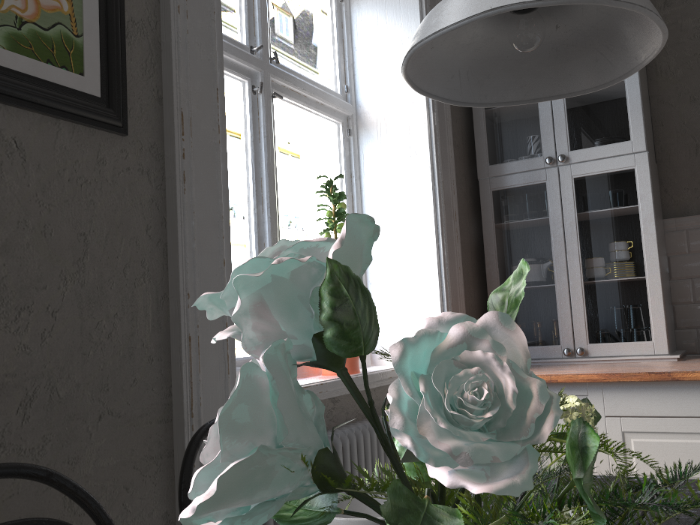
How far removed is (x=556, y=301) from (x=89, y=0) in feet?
7.69

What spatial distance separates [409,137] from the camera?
301 cm

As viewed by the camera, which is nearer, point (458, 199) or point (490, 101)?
point (490, 101)

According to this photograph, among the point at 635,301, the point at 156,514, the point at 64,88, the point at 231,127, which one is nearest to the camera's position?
the point at 64,88

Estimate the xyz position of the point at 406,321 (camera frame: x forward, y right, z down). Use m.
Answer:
(2.97, 0.25, 0.26)

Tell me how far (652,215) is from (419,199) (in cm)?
103

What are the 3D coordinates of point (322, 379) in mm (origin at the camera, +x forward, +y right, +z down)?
(2408, -99, 423)

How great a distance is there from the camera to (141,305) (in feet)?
4.92

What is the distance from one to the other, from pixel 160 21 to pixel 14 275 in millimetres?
732

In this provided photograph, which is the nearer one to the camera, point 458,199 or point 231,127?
point 458,199

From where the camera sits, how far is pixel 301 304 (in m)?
0.33

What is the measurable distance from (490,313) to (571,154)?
302cm

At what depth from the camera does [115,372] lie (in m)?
1.42

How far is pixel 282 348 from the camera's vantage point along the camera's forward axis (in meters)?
0.32

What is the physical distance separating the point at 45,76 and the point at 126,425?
727 millimetres

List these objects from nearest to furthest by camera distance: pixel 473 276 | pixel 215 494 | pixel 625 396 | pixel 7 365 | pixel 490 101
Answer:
pixel 215 494 → pixel 490 101 → pixel 7 365 → pixel 625 396 → pixel 473 276

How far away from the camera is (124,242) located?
4.85 ft

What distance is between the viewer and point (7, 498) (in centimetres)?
121

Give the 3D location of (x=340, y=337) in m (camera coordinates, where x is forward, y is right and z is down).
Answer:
(0.31, 0.00, 0.04)

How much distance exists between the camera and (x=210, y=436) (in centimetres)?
30

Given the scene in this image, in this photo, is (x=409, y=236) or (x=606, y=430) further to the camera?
(x=409, y=236)

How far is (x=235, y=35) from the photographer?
821 cm

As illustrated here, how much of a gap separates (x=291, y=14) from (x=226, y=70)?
7.38 meters
